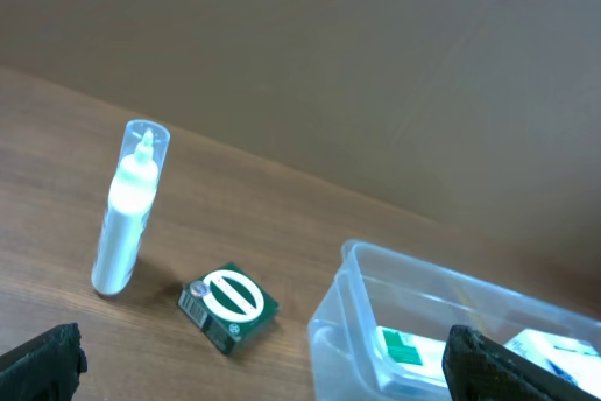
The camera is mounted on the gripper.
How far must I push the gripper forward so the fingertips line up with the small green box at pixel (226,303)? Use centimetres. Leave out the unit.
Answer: 17.5
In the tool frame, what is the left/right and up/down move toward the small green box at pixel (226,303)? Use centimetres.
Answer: left by 3.1, then down by 13.3
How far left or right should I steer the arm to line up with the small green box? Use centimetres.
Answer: left by 3.1
